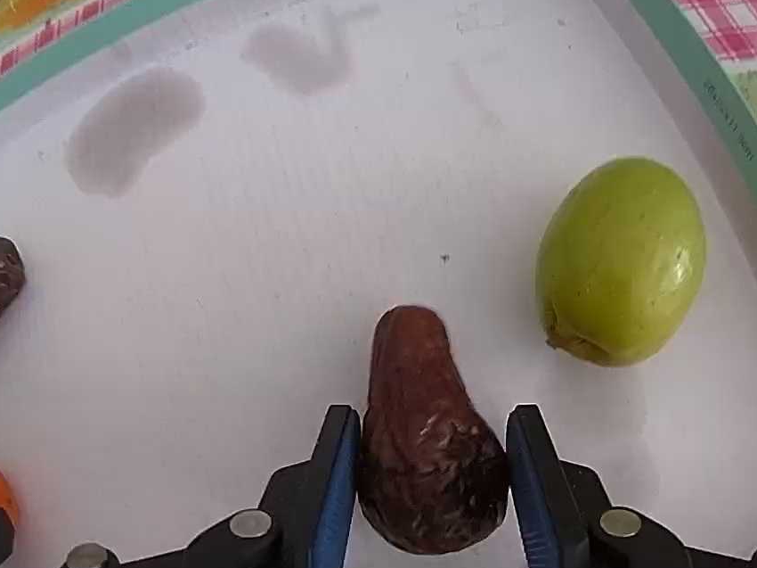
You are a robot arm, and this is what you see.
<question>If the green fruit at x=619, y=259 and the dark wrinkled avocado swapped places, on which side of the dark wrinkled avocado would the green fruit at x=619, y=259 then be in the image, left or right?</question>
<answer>left</answer>
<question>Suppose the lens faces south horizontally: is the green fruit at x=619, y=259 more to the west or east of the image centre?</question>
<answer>west</answer>
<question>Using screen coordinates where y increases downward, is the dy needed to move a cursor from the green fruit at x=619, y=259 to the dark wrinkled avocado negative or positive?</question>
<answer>positive</answer>
